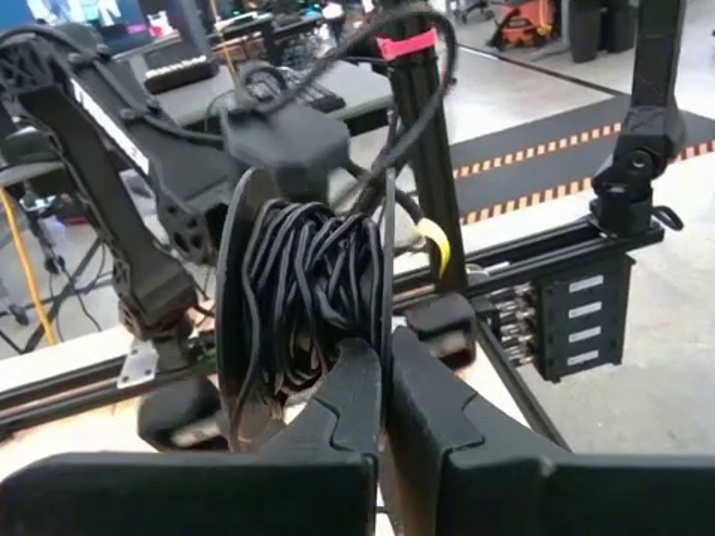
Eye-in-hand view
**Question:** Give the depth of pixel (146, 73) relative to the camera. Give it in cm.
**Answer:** 116.6 centimetres.

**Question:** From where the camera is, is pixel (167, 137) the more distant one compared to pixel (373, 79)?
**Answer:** Nope.

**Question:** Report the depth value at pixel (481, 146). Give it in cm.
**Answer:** 278.8 centimetres.

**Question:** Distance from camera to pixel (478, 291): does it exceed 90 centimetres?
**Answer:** Nope.

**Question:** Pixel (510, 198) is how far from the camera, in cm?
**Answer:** 221.1 centimetres.

